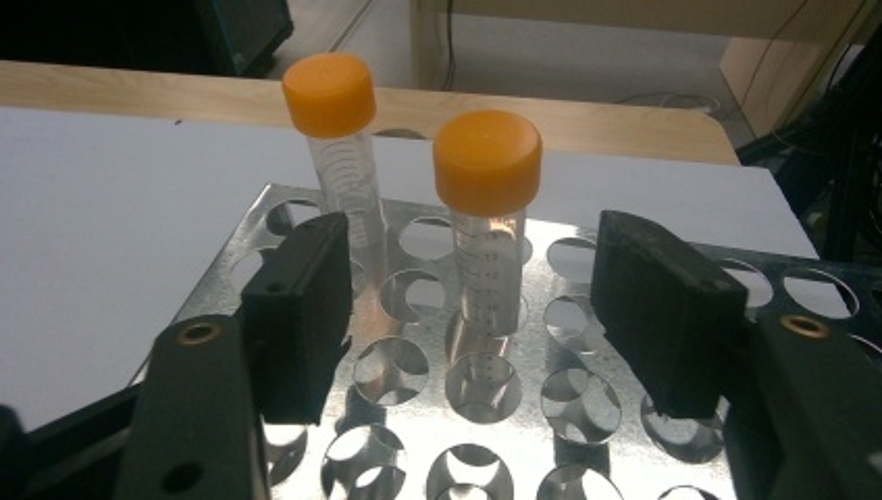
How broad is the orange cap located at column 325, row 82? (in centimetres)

2.0 cm.

